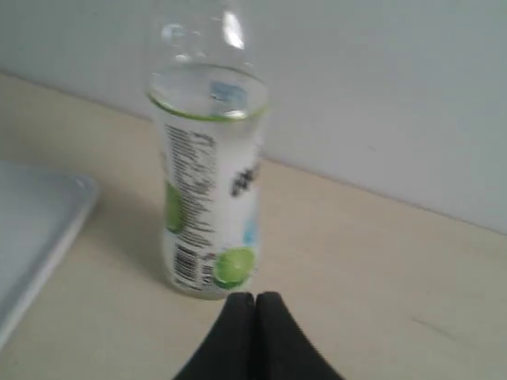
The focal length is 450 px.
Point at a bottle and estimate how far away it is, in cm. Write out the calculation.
Pixel: (208, 183)
Endpoints: (162, 149), (260, 149)
Apparent size = 260 - 162 = 98 px
Physical size ≈ 5.6 cm
Distance = focal length × physical size / apparent size = 450 × 5.6 / 98 = 25.7 cm
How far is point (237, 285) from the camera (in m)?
0.32
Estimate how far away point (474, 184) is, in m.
0.41
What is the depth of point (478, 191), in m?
0.41
